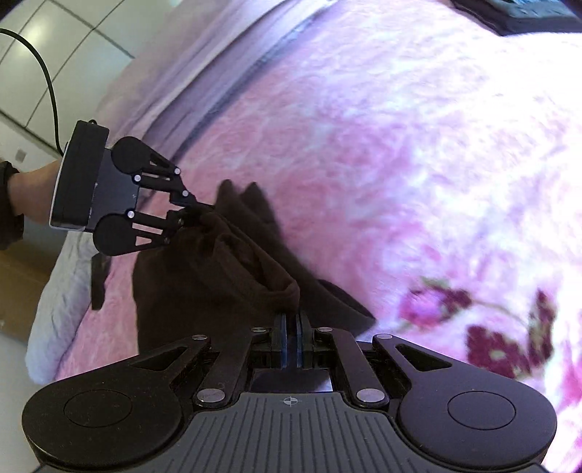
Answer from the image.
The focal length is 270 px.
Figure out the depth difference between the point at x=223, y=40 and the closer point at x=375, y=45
131 mm
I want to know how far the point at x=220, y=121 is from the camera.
592 mm
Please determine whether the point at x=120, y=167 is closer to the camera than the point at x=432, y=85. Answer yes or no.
yes
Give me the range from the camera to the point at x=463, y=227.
190 mm
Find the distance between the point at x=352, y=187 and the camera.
282 mm
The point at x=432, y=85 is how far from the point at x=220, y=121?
482 mm
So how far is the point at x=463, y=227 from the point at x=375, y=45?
412 mm
